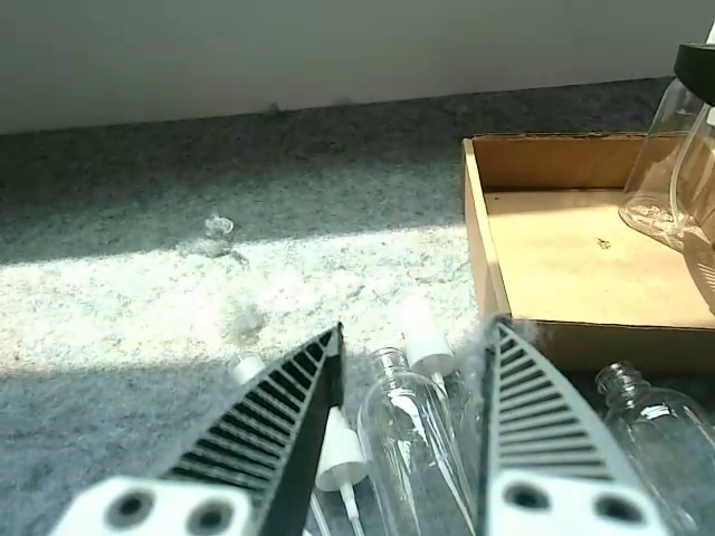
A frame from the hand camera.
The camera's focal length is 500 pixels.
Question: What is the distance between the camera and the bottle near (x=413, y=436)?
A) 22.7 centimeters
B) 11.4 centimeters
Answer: A)

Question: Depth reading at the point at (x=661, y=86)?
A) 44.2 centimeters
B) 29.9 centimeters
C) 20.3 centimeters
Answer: A)

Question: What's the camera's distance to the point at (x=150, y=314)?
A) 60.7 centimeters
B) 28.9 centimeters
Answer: B)

